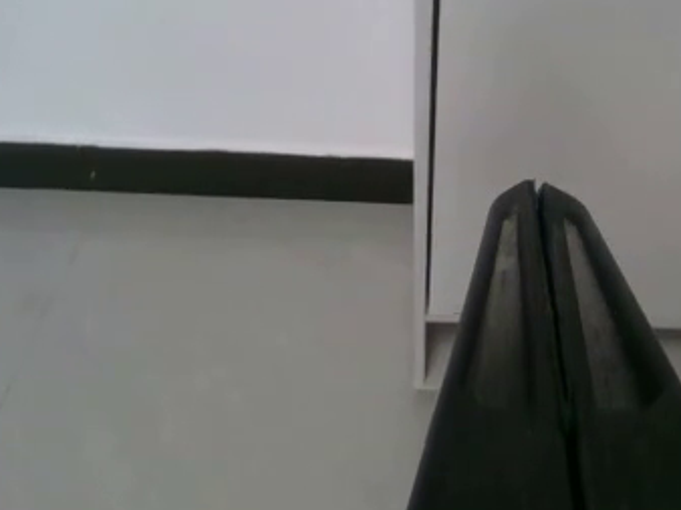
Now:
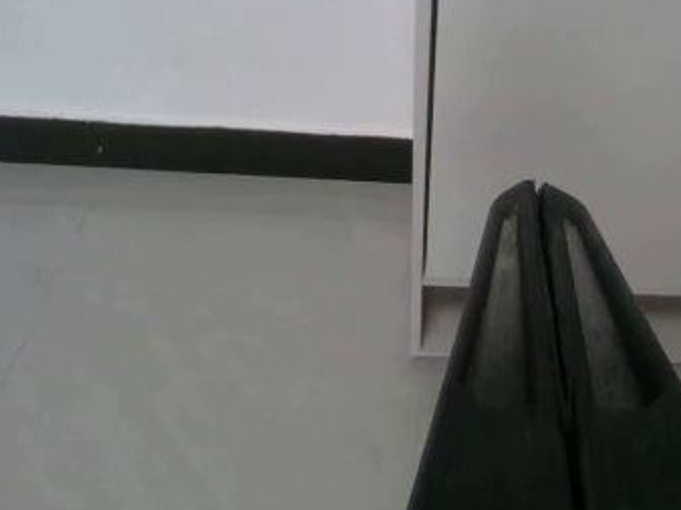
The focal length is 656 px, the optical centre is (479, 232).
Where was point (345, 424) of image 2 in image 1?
[347, 463]
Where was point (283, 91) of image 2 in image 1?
[280, 113]
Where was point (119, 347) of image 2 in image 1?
[113, 383]
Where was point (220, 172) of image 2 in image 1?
[217, 195]
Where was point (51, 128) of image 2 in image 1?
[42, 152]
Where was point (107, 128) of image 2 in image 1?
[100, 152]
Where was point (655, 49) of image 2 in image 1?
[673, 85]
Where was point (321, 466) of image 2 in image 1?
[321, 509]
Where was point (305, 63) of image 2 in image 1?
[303, 85]
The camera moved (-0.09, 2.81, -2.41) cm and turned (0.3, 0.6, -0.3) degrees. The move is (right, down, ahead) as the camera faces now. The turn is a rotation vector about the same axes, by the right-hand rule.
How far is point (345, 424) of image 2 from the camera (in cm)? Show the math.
Match in image 1: (347, 463)
Lens distortion: small
With the camera's turn undone = (347, 463) rotated by (-0.3, -0.6, 0.3) degrees = (338, 467)
Disparity in y = 467 − 424 = 43 px
Pixels from centre = 467 − 232 = 235 px
Depth = (focal length × move down − pixels from centre × move ahead) / disparity = (656 × 2.81 − 235 × (-2.41)) / 43 = (1843.36 − (-566.35)) / 43 = 2409.71 / 43 = 56.0 cm
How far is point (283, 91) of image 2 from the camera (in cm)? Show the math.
Match in image 1: (280, 113)
Lens distortion: small
With the camera's turn undone = (280, 113) rotated by (-0.3, -0.6, 0.3) degrees = (273, 115)
Disparity in y = 115 − 91 = 24 px
Pixels from centre = 115 − 232 = -117 px
Depth = (focal length × move down − pixels from centre × move ahead) / disparity = (656 × 2.81 − (-117) × (-2.41)) / 24 = (1843.36 − 281.97) / 24 = 1561.39 / 24 = 65.1 cm
